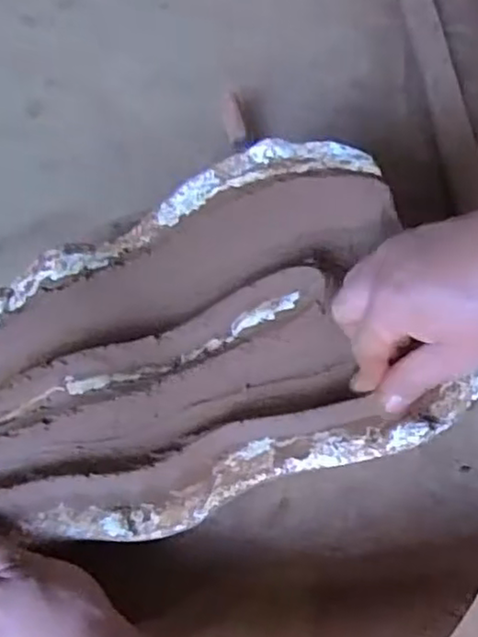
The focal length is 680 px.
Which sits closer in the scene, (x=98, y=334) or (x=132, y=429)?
(x=132, y=429)

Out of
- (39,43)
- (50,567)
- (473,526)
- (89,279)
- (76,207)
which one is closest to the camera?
(50,567)

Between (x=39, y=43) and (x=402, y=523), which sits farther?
(x=39, y=43)

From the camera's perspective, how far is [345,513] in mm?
419

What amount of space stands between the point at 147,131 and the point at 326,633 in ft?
2.623

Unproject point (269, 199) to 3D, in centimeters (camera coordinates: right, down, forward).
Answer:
(2.2, -8.1, 47.7)

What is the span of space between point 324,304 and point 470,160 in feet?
1.857

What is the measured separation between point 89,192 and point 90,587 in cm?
69.1

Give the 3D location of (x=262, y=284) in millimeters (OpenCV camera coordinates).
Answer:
(16, -22, 448)

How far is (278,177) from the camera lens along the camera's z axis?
0.477 metres

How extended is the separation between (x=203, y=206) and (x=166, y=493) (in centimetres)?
19.9

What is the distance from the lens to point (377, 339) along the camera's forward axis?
0.362 metres

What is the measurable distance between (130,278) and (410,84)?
68.0 centimetres

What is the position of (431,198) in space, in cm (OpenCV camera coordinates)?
(25.5, -15.7, 90.3)

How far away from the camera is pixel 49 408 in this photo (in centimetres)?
41.7

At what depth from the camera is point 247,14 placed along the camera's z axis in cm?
121.6

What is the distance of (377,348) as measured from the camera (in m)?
0.367

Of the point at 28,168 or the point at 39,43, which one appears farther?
the point at 39,43

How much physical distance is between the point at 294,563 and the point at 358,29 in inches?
36.15

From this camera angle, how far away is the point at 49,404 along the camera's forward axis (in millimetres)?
420

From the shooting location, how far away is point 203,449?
0.404m

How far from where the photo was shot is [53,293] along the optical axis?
0.450m

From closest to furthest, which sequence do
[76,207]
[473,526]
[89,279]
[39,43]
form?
[473,526] → [89,279] → [76,207] → [39,43]
